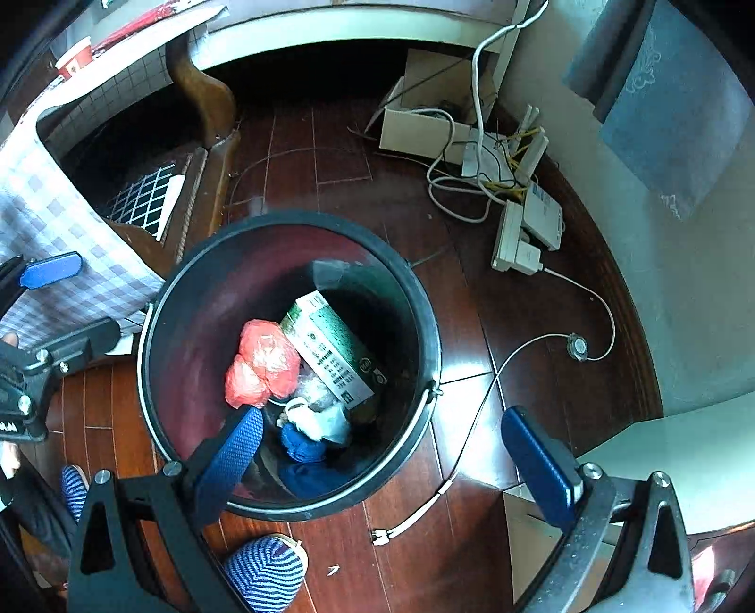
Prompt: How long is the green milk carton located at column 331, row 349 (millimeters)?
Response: Roughly 136 millimeters.

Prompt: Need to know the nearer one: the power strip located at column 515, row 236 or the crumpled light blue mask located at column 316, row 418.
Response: Closer: the crumpled light blue mask

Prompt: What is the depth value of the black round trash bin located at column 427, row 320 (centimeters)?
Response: Estimated at 20.0 centimeters.

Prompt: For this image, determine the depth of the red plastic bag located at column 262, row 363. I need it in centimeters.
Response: Approximately 29.9 centimeters.

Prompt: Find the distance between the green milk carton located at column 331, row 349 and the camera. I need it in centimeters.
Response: Maybe 30.0 centimeters.

